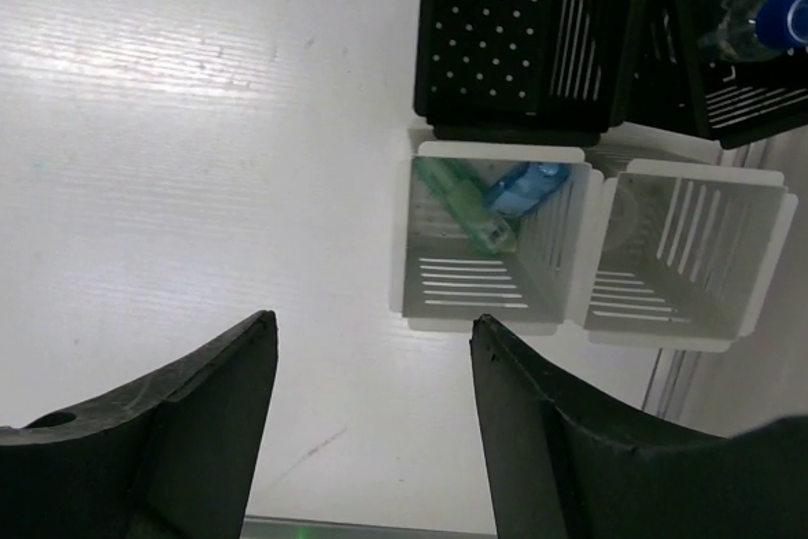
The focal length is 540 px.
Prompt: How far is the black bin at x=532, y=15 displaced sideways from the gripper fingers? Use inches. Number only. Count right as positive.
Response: +3.2

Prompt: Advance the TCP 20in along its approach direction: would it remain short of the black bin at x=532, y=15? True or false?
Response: false

